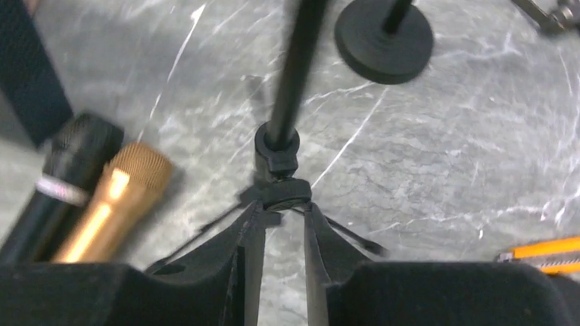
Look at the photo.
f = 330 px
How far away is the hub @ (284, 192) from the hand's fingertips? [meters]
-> 0.008 m.
